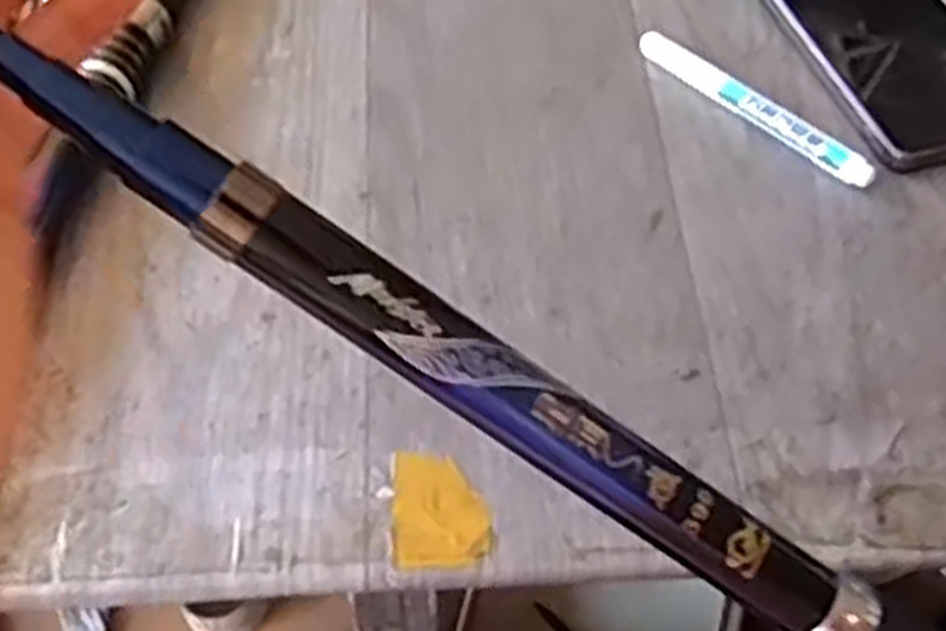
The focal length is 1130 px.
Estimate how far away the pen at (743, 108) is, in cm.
48.7
